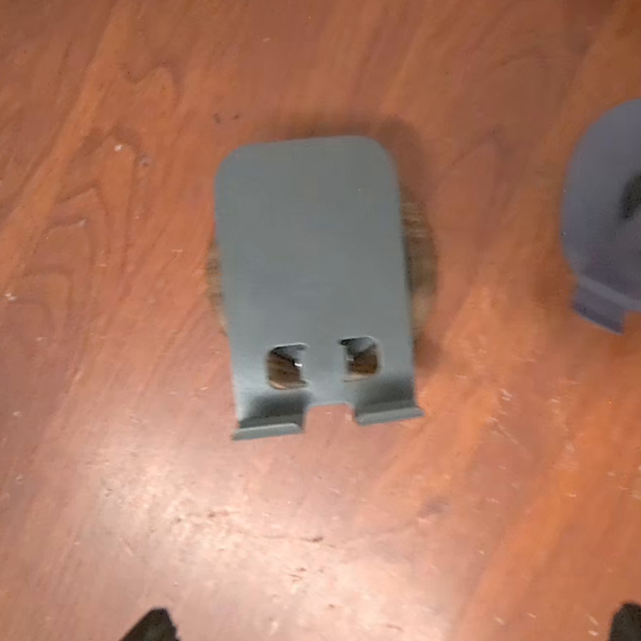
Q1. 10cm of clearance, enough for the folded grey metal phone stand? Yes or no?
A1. Yes.

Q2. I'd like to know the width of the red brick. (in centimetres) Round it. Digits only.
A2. Not in frame.

